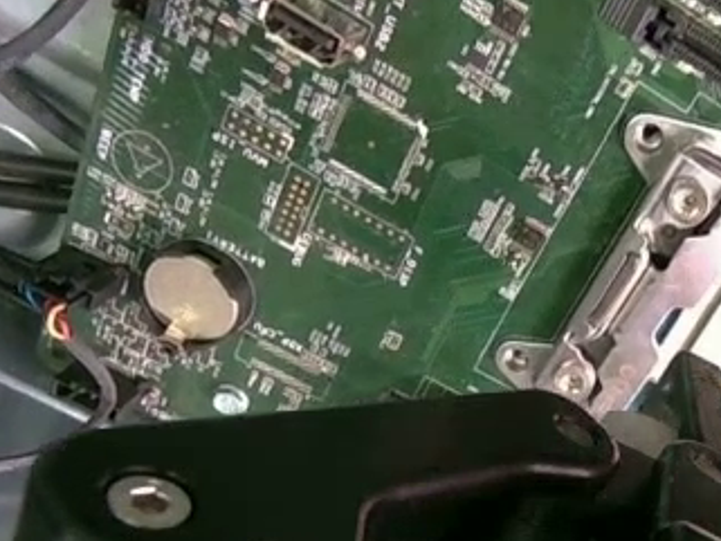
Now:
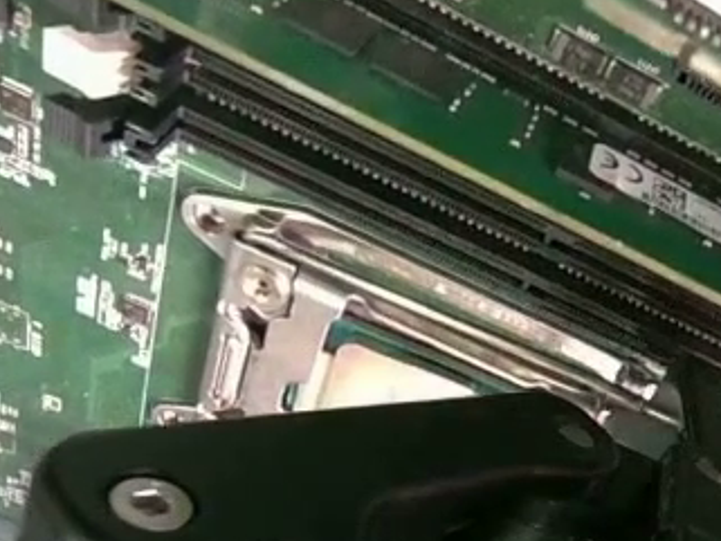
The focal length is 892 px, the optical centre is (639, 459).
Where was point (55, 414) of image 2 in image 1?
[389, 353]
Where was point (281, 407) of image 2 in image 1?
[656, 335]
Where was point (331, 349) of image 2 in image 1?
out of view
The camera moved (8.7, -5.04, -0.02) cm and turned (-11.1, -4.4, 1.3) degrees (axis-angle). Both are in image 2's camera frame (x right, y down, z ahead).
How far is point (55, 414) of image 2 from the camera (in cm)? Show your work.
Same point in image 1: (389, 353)
Lens distortion: too large to triangulate
Estimated depth ≈ 19.4 cm
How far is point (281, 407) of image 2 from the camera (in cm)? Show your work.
Same point in image 1: (656, 335)
Lens distortion: small
Corrected for the turn = (656, 335) rotated by (11.1, 4.4, -1.3) degrees = (722, 149)
Shift in x = 722 − 281 = 441 px
Pixels from centre = 722 − 639 = 83 px
Depth = (focal length × move right − pixels from centre × move ahead) / shift = (892 × 8.7 − 83 × (-0.02)) / 441 = (7760.4 − (-1.66)) / 441 = 7762.06 / 441 = 17.6 cm
